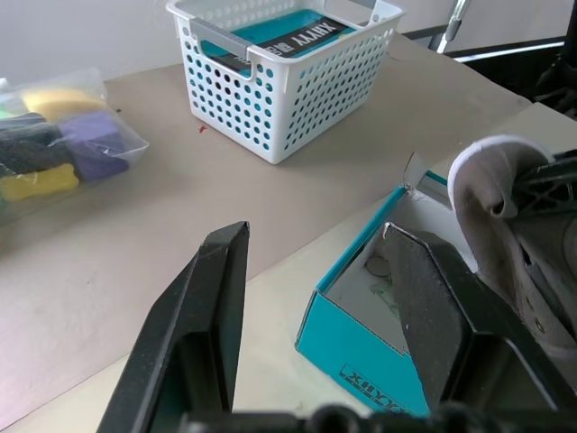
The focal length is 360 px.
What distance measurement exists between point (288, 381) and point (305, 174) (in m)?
0.23

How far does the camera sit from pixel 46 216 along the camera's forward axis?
33.3cm

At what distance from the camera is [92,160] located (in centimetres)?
35.0

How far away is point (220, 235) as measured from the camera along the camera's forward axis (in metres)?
0.09

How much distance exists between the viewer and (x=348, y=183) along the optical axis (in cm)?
39.3

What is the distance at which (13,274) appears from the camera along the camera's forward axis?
0.947 feet

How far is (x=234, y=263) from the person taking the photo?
7.7cm

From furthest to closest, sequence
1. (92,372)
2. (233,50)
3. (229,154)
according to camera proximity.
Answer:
(229,154) > (233,50) > (92,372)

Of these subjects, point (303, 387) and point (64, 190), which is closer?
point (303, 387)

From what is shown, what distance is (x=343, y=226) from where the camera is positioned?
351mm

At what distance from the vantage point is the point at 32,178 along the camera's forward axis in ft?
1.04

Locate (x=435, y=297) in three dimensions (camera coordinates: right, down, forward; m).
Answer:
(0.030, 0.016, 0.071)

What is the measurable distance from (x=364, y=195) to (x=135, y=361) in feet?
1.12

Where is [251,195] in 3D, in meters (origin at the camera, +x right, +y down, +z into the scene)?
(-0.040, -0.024, 0.375)

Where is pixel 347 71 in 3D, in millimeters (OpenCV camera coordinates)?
(65, -161, 388)

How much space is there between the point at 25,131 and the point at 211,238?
1.031 ft

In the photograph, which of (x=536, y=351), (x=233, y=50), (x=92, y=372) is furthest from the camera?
(x=233, y=50)

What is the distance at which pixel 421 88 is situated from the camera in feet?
1.82

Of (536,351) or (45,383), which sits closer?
(536,351)

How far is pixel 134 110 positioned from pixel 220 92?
146 mm

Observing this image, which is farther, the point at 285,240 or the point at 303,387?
the point at 285,240

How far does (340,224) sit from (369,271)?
6.6cm

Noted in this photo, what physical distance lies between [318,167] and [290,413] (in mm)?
367
